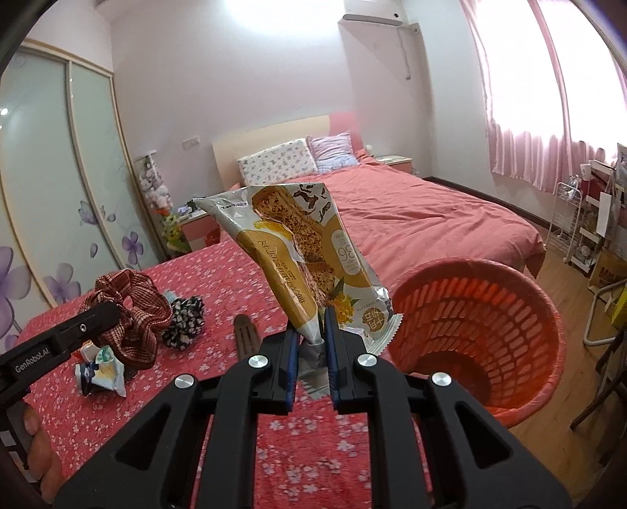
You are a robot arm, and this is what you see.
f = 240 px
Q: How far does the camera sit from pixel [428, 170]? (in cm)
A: 283.6
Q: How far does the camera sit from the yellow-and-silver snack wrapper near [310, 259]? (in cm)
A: 12.9
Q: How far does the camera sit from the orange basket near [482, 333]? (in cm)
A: 34.3
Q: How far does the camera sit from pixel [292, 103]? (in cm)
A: 203.7
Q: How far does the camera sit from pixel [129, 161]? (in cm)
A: 169.6
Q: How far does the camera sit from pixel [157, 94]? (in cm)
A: 155.8
